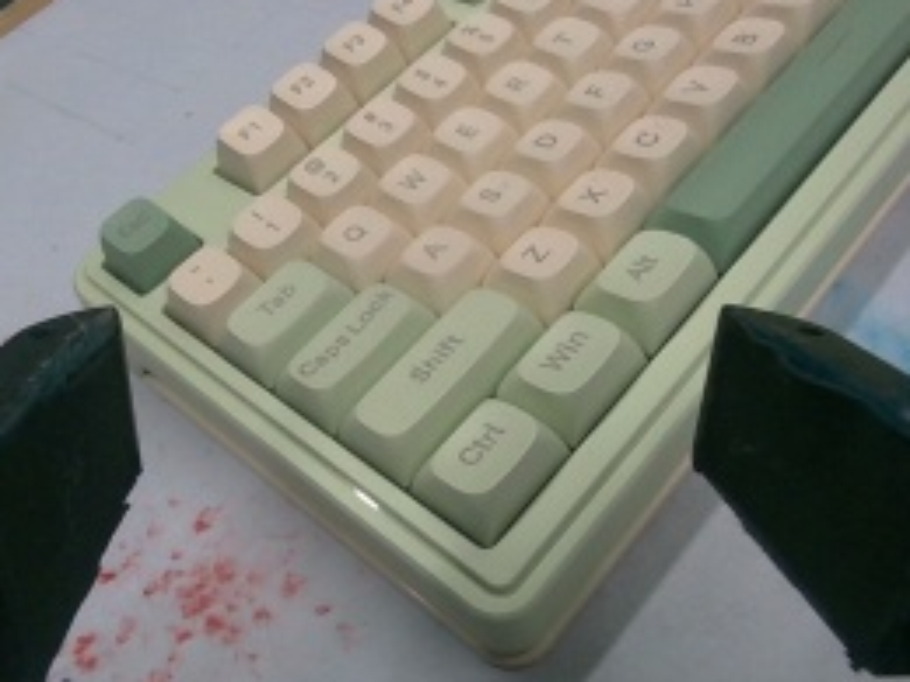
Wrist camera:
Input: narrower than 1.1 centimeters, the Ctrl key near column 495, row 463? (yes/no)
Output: No
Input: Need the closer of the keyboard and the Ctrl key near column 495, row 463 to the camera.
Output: The Ctrl key
